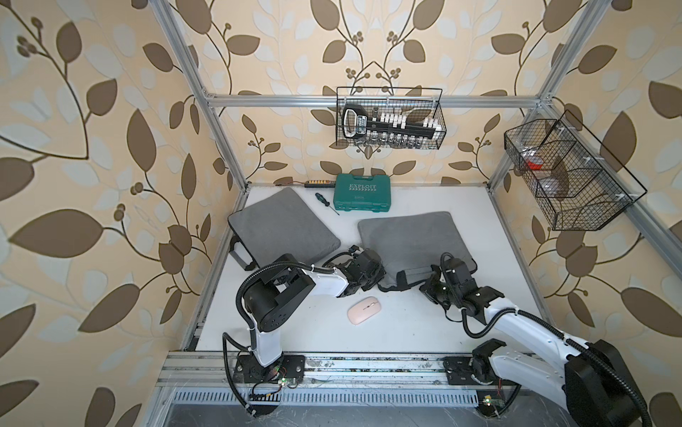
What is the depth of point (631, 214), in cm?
61.7
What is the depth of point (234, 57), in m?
0.851
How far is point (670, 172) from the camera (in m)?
0.570
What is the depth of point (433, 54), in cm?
83.7
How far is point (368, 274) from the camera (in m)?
0.762
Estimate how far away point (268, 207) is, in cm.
112.3
